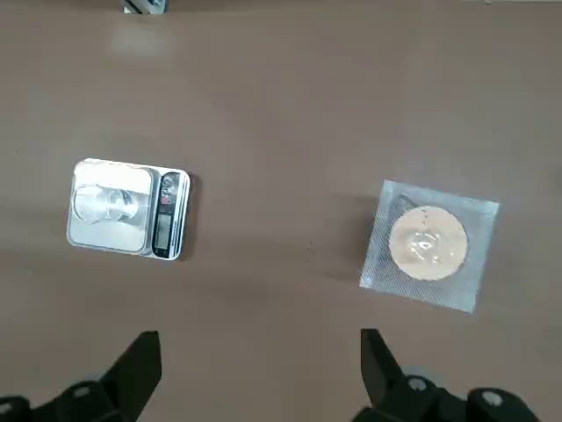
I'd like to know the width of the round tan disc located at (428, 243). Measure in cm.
about 8.5 cm

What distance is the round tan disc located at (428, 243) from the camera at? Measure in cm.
about 37.7 cm

